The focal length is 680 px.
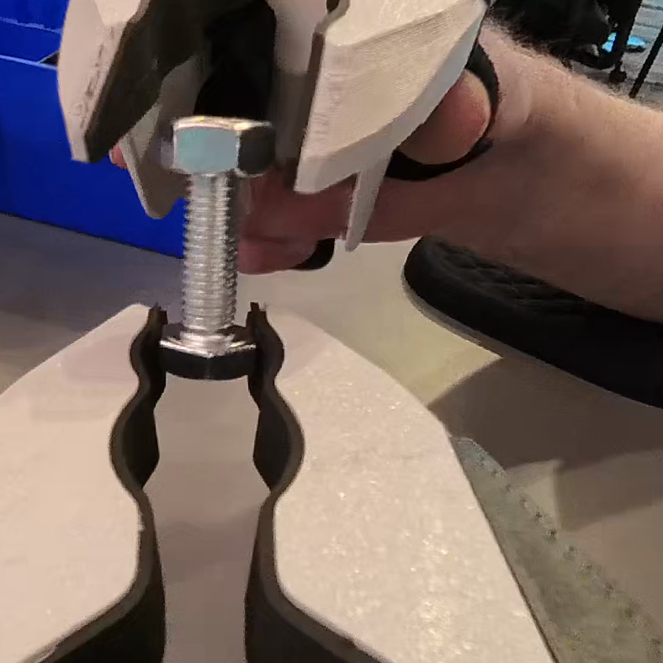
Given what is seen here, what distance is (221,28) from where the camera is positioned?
6.59 inches

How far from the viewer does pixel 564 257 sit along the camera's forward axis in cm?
34.2

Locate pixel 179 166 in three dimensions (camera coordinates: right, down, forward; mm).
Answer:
(-24, -25, 101)

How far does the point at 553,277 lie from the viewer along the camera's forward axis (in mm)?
356

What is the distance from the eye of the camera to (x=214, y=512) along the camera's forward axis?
268 millimetres

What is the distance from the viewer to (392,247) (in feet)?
1.516

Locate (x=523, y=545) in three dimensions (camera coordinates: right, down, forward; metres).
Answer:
(0.021, 0.025, 0.081)

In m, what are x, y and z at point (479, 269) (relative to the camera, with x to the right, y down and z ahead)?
(0.080, -0.035, 0.422)

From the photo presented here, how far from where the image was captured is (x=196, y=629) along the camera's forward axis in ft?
0.748

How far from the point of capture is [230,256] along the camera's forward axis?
113mm

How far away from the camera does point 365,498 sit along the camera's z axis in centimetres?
8.4

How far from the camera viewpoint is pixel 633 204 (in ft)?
1.089
